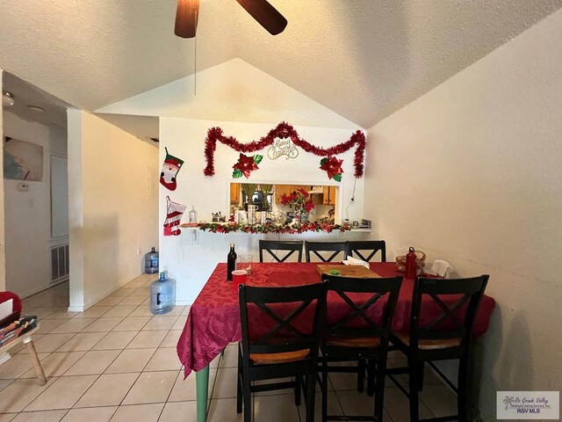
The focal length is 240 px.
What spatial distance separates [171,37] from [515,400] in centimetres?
382

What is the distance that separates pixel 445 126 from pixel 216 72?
2695mm

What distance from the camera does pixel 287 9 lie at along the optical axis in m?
1.96

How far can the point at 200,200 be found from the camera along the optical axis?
317 centimetres

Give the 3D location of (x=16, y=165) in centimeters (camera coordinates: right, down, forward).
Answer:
(-341, -58, 304)

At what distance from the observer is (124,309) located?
3.04 metres

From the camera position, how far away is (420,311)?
4.82ft

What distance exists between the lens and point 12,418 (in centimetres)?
153

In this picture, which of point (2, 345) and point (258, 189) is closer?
point (2, 345)

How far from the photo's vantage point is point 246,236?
327 cm

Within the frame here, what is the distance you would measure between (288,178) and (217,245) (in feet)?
4.40

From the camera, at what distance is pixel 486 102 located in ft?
5.40

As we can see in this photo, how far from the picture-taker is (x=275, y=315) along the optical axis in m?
1.25

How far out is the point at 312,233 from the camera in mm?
3320

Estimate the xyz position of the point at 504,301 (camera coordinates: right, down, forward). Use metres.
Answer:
(1.45, 0.58, 1.53)

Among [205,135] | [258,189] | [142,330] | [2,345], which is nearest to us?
[2,345]

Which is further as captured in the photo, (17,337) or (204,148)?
(204,148)

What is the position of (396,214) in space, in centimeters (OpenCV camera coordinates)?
(131, 4, 269)

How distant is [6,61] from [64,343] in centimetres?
254

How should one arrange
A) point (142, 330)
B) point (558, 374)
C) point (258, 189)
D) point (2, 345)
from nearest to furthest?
1. point (558, 374)
2. point (2, 345)
3. point (142, 330)
4. point (258, 189)

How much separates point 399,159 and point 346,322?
1.96 metres

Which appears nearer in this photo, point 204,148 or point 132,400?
point 132,400

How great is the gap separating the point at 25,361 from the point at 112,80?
277 centimetres
